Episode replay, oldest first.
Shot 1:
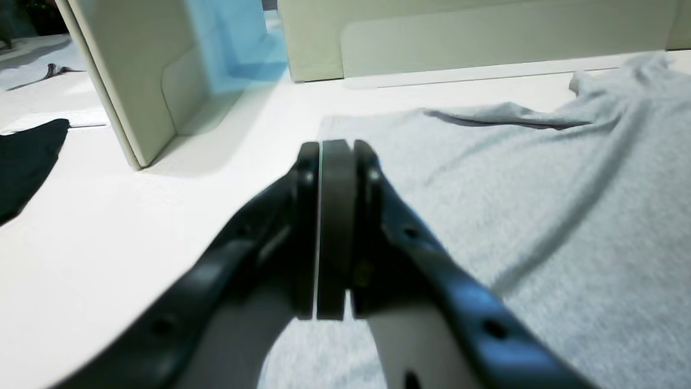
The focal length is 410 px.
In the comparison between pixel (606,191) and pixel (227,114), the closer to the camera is pixel (606,191).
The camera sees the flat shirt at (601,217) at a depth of forty centimetres.
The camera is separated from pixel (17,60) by one hundred thirty-eight centimetres.
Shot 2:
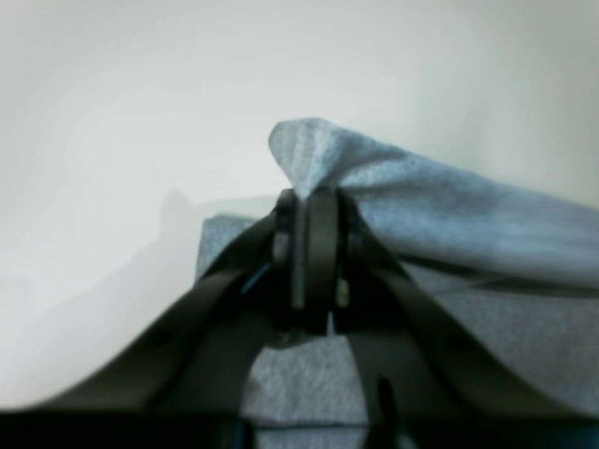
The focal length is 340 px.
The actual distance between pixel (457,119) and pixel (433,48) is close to six centimetres.
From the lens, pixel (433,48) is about twenty-six centimetres away.
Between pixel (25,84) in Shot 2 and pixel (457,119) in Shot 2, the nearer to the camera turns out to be pixel (25,84) in Shot 2.
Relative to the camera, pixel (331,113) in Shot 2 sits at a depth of twenty-three centimetres.
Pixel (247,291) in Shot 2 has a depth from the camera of eight centimetres.
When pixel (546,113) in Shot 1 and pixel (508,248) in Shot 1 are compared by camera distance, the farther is pixel (546,113) in Shot 1.
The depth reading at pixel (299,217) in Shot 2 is ten centimetres.
